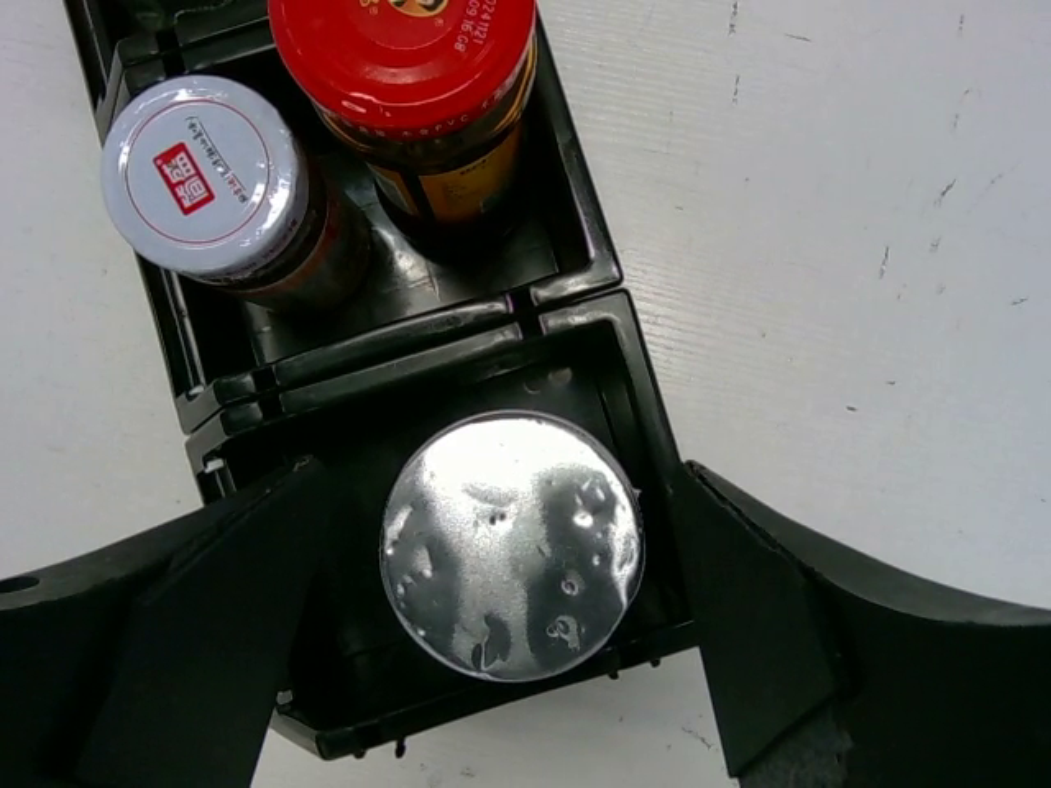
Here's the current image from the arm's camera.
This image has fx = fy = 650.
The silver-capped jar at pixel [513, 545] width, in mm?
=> About 55mm.
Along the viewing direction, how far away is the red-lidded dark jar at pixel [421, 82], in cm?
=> The red-lidded dark jar at pixel [421, 82] sits about 15.5cm away.
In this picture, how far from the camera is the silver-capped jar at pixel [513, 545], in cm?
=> I'd estimate 13.6cm.
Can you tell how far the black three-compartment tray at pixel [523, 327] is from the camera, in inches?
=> I'd say 8.3in.
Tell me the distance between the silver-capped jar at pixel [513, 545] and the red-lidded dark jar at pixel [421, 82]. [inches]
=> roughly 4.4in
